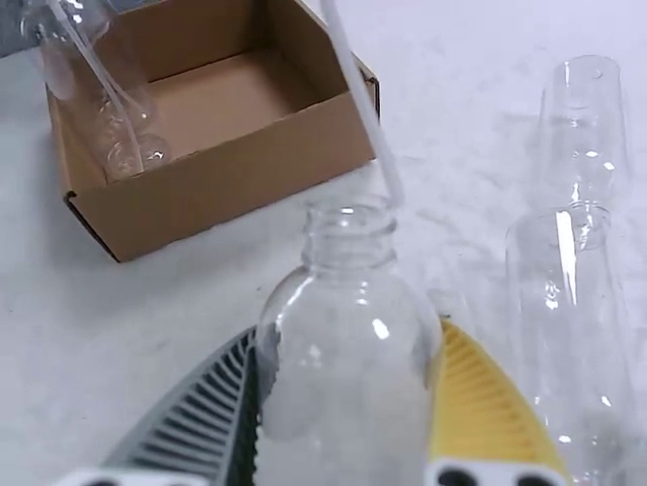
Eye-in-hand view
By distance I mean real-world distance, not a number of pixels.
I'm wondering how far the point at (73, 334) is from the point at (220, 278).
~7.4 cm
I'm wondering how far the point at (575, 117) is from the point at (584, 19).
~12.4 cm
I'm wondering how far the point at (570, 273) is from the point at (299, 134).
~14.9 cm
